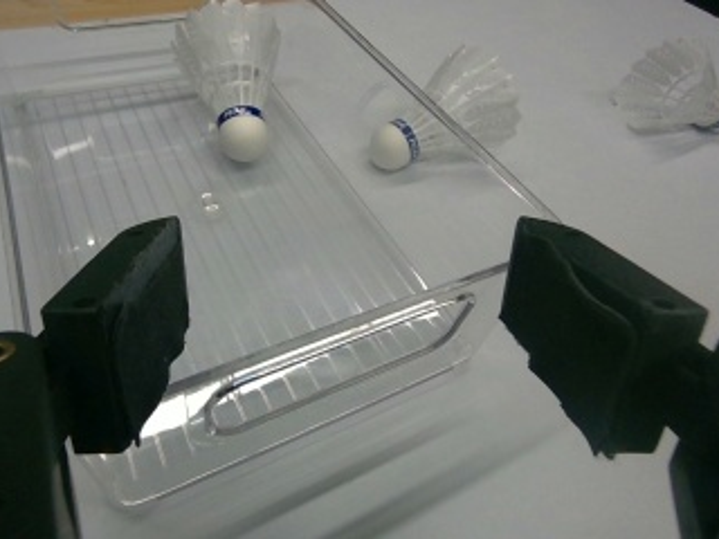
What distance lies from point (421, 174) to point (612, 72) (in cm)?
25.5

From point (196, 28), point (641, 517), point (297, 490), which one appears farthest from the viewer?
point (196, 28)

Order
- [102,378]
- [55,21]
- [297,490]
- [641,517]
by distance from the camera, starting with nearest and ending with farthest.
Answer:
[102,378], [297,490], [641,517], [55,21]

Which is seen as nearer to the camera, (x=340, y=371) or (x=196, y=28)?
(x=340, y=371)

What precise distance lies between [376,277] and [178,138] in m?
0.143

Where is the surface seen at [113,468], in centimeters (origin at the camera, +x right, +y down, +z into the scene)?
(-8.4, 6.8, 15.8)

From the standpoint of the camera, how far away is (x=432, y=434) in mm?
191

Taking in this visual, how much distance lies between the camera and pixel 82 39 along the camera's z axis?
0.325 metres

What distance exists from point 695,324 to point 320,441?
13.3 centimetres

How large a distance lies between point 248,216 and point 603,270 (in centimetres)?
18.6

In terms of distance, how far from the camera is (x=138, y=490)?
15.6 centimetres

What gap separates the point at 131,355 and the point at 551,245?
3.02 inches

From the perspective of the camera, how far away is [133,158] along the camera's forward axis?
0.835 feet

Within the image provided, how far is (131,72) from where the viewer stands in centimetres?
30.7

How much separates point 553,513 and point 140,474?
147mm

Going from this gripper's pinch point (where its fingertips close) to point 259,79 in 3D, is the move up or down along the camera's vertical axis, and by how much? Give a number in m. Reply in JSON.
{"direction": "up", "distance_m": 0.105}

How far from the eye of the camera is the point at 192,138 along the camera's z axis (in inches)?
10.84

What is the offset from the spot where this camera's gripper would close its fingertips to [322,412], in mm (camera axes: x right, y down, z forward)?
(-13, 53, 75)

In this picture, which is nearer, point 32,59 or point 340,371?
point 340,371

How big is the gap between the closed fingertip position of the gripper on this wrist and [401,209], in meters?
0.163

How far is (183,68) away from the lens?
268mm

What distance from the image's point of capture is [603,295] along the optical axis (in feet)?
0.274

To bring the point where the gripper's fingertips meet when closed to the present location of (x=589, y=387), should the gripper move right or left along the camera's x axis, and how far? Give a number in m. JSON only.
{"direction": "right", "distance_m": 0.040}

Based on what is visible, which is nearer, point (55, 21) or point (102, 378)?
point (102, 378)

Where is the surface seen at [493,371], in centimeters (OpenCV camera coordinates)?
(5.6, 4.4, 21.5)

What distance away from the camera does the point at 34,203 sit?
0.220m

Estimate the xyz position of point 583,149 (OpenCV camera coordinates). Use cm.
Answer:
(15.1, -8.2, 34.7)
